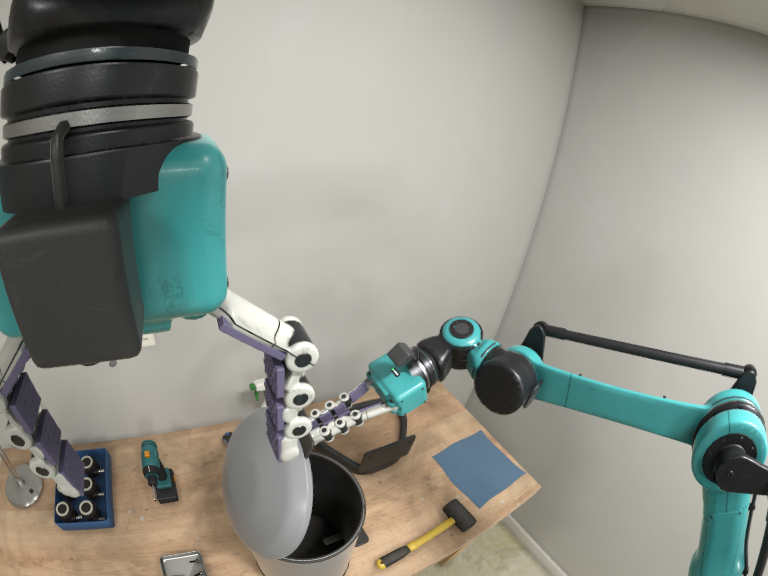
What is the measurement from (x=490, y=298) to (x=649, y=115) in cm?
101.5

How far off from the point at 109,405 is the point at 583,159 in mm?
1868

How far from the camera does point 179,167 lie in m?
0.070

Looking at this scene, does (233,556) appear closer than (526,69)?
Yes

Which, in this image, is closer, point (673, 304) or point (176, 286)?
point (176, 286)

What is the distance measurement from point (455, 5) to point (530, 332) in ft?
2.935

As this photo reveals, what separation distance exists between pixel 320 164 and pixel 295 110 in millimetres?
151

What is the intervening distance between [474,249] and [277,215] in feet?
2.440

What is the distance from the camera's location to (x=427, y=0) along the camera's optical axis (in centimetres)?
67.9

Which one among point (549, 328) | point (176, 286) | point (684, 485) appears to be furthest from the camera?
point (684, 485)

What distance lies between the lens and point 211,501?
2.480 feet

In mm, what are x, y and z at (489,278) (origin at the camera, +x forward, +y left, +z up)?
(1379, -440, 40)

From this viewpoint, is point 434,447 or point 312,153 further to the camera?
point 434,447

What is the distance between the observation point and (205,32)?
0.499m

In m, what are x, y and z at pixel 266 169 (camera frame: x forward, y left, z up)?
(0.731, 0.273, 0.275)

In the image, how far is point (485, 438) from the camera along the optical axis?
1.162 meters

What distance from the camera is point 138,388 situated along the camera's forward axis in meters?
0.795

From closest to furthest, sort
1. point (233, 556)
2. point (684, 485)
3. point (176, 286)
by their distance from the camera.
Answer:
1. point (176, 286)
2. point (233, 556)
3. point (684, 485)

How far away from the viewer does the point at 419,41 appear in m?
0.738

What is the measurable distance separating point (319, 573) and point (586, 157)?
1533 mm

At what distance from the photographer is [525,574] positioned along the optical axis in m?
1.302

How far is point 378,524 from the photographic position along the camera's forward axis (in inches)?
31.96

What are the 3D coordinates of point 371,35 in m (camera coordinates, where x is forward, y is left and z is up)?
(0.676, 0.030, 0.615)
